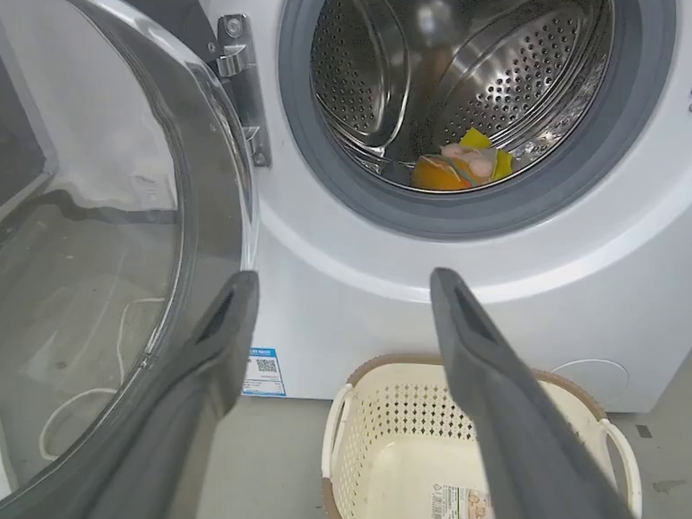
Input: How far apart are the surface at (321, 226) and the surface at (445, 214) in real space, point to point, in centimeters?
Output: About 14.0 centimeters.
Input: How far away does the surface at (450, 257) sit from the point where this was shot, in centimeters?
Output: Somewhere near 50.0 centimeters.
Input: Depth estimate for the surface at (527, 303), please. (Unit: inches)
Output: It's 20.0 inches away.
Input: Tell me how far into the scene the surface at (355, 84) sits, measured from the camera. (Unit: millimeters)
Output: Depth: 767 millimeters.
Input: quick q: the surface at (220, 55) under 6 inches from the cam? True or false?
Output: False
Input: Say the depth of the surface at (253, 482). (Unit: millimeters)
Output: About 604 millimeters.
